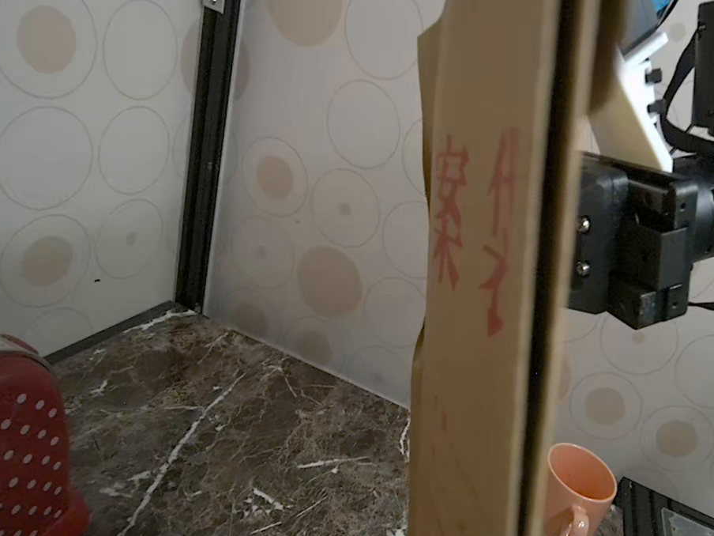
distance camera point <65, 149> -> approx. 69.7 centimeters
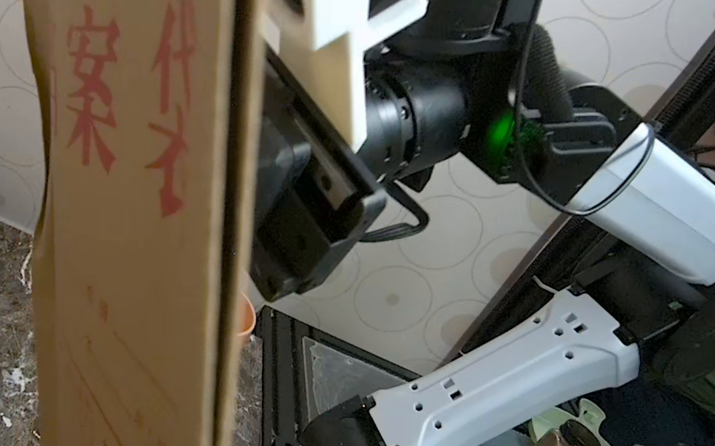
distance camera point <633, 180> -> approx. 40.1 centimeters
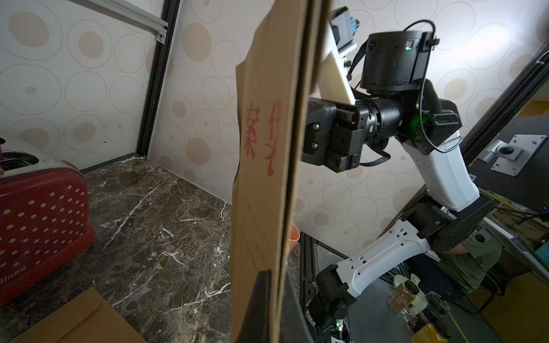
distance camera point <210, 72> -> approx. 66.7 centimeters
